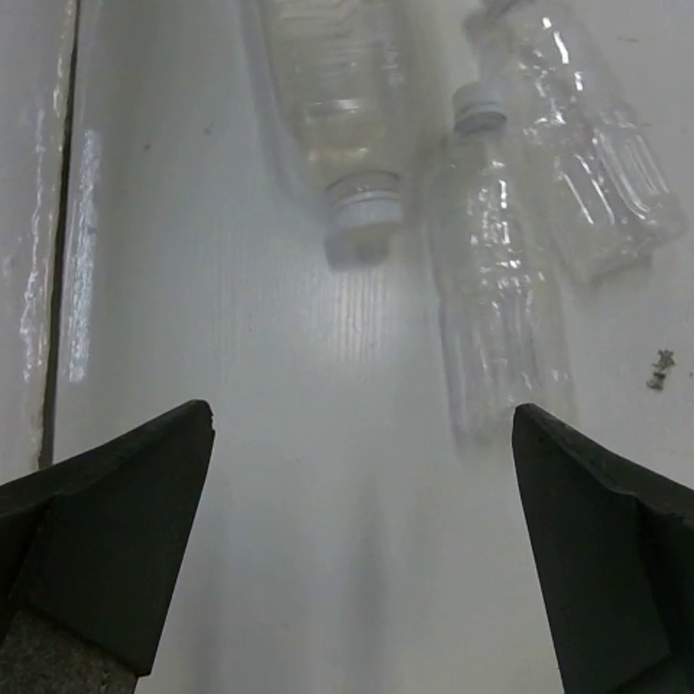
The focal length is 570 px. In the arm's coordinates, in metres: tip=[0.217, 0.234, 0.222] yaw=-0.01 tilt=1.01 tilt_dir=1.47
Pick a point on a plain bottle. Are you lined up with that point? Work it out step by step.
Plain bottle: pixel (341, 58)
Spot straight below the gripper: (326, 416)
Error right in the picture ≈ 0.006 m
Error up in the picture ≈ 0.236 m
Picture right, in the arm's axes = (cos(yaw), sin(yaw)) = (cos(-0.01), sin(-0.01)) = (1.000, -0.010)
Picture up, in the arm's axes = (-sin(yaw), cos(yaw)) = (0.010, 1.000)
Move = error right · picture right + error up · picture up = 0.006 · (1.000, -0.010) + 0.236 · (0.010, 1.000) = (0.008, 0.236) m
New position = tip + move = (0.217, 0.234) + (0.008, 0.236) = (0.225, 0.470) m
Length of the move = √(0.008² + 0.236²) = 0.236 m
Lined up (within 0.02 m)? 0.236 ≥ 0.02, so no
